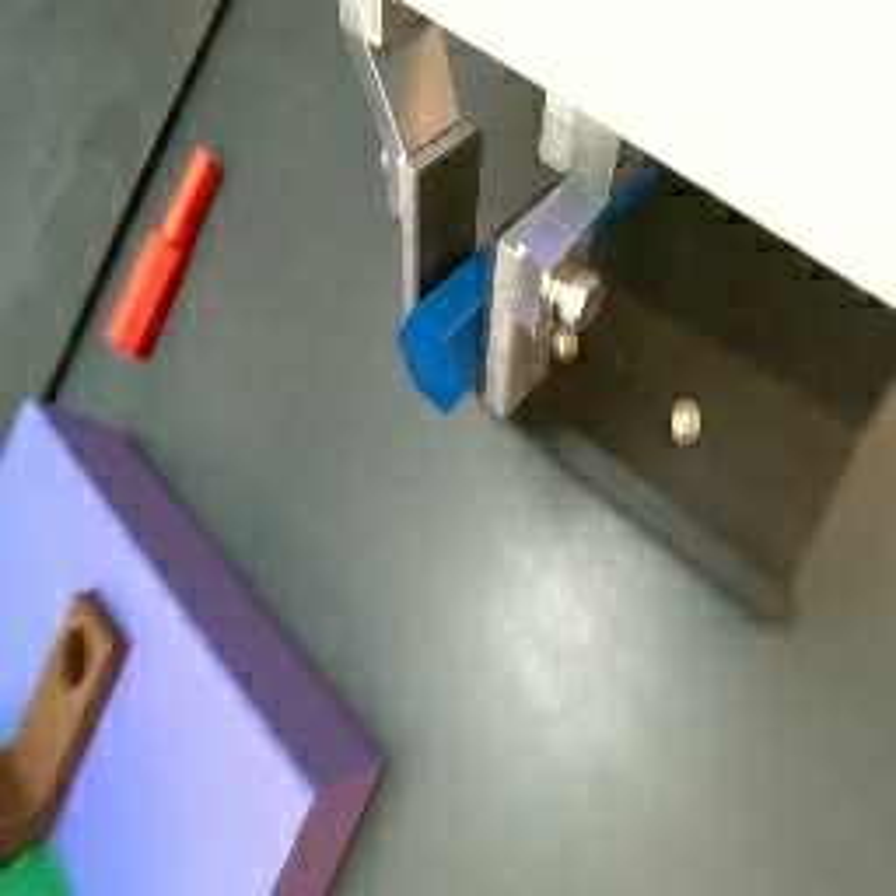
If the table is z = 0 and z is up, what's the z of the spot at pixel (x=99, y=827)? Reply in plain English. Its height is 0.054 meters.
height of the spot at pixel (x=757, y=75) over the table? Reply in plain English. It's 0.160 meters up.
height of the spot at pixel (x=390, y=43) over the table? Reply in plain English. Its height is 0.129 meters.
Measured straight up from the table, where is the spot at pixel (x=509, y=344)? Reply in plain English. Its height is 0.100 meters.
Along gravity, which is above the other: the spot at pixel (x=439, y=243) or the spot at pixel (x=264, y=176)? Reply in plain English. The spot at pixel (x=439, y=243) is higher.
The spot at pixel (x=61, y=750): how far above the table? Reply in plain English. Its height is 0.064 meters.
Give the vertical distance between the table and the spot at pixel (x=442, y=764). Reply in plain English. It's 0.000 meters up.
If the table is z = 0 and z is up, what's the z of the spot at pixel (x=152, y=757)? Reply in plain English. It's 0.054 meters up.
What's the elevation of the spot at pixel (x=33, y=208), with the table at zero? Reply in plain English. Its height is 0.040 meters.
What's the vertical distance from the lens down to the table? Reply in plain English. The camera is at 0.220 meters.
